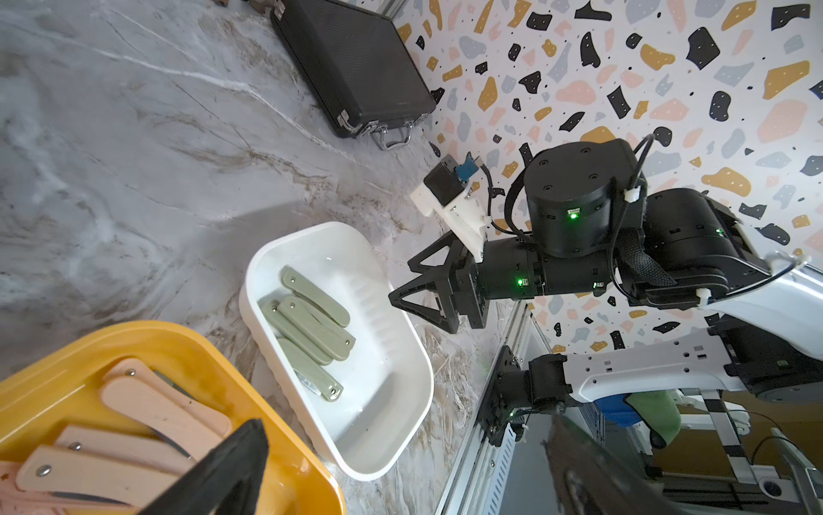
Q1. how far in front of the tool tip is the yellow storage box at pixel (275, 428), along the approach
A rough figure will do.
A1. 9 cm

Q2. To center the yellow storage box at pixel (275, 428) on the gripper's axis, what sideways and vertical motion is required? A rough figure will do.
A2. left 11 cm, then down 13 cm

